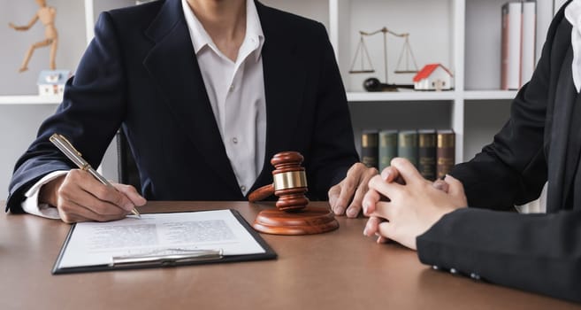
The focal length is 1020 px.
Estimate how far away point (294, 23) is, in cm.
169.9
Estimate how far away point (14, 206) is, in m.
1.317
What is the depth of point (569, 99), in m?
1.217
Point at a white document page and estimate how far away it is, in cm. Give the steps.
Pixel: (157, 236)
Endpoints: (67, 244), (248, 231)
Apparent span = sqrt((248 - 67)^2 + (244 - 231)^2) = 181 px
True span ≈ 19.5 cm
Depth = focal length * true span / apparent span = 1020 * 19.5 / 181 = 109.9 cm
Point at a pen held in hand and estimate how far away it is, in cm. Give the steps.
Pixel: (80, 160)
Endpoints: (52, 135), (141, 216)
Apparent span = sqrt((141 - 52)^2 + (216 - 135)^2) = 120 px
True span ≈ 14.3 cm
Depth = focal length * true span / apparent span = 1020 * 14.3 / 120 = 121.5 cm
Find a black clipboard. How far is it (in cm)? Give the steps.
Pixel: (172, 262)
Endpoints: (54, 266), (271, 248)
Apparent span = sqrt((271 - 54)^2 + (266 - 248)^2) = 218 px
True span ≈ 21.7 cm
Depth = focal length * true span / apparent span = 1020 * 21.7 / 218 = 101.5 cm
